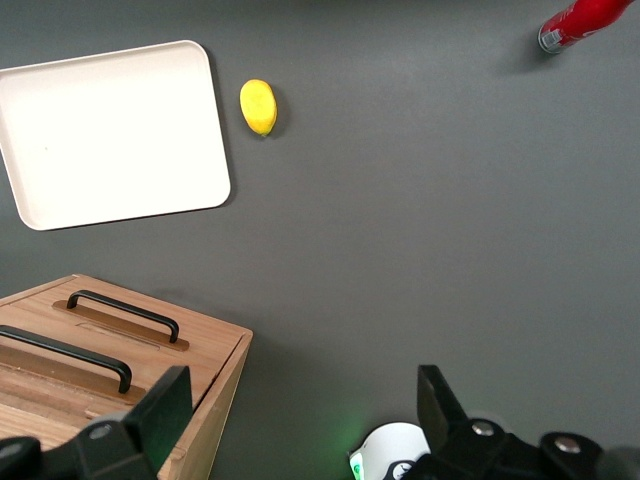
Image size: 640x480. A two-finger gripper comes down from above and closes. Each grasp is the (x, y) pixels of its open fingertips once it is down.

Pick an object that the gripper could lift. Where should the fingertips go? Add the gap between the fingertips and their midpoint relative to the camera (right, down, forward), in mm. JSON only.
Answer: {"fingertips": [[238, 109], [282, 108]], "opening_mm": 72, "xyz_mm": [-104, -214, 627]}

